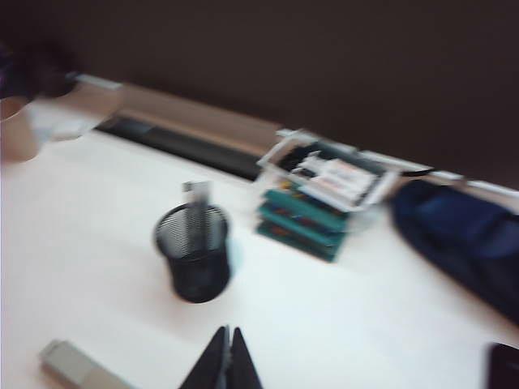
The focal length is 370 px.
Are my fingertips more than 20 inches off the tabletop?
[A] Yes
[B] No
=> B
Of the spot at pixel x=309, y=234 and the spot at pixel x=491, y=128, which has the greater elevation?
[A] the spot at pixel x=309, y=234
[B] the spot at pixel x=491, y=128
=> B
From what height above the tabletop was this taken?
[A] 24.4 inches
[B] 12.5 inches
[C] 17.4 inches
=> C
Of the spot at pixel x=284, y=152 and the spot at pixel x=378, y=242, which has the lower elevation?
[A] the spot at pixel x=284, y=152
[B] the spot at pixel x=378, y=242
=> B
